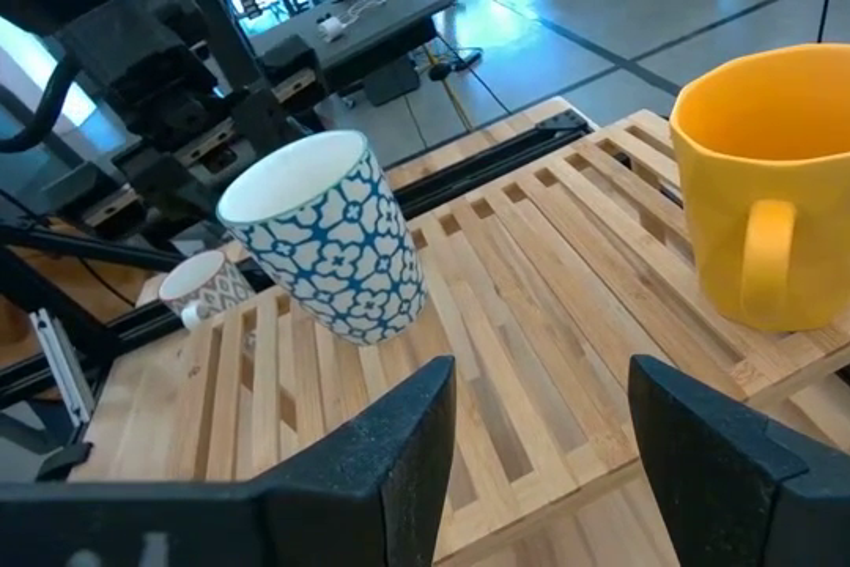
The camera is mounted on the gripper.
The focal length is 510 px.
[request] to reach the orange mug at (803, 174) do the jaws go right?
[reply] Yep
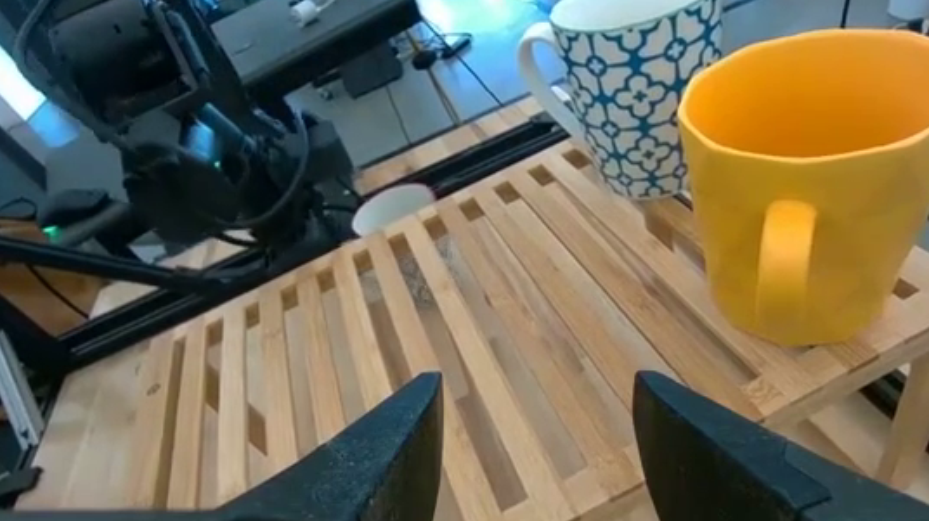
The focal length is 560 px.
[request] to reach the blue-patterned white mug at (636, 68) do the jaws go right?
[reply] Yep
